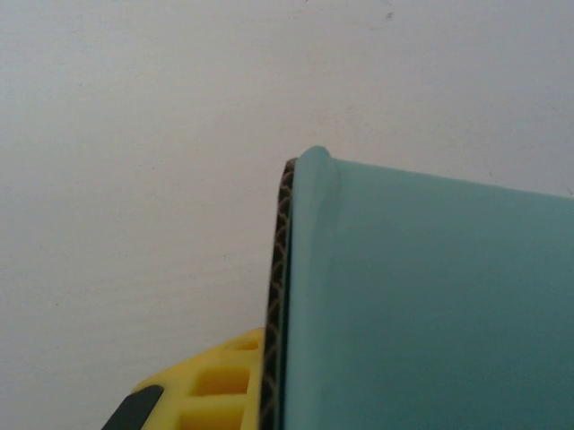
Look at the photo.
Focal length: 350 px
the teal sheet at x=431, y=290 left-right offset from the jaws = right by 5.0 cm
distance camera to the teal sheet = 12.5 cm
